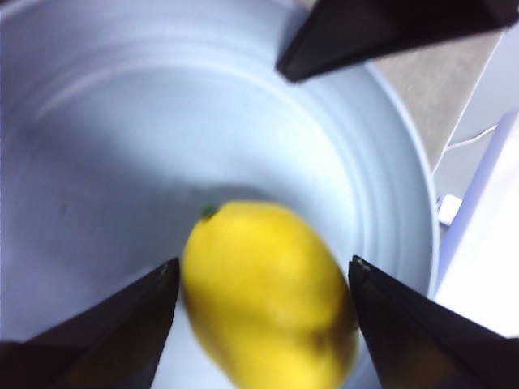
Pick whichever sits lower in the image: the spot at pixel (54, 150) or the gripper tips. In the image, the gripper tips appear lower than the spot at pixel (54, 150).
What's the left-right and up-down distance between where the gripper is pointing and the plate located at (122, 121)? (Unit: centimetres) Just 6.6 cm to the left and 4.4 cm up.
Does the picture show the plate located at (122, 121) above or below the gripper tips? The plate located at (122, 121) appears above the gripper tips in the picture.
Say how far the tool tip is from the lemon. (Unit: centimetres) roughly 2.3 cm
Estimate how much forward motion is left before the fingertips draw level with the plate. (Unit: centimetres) Roughly 5.5 cm ahead of the tips.
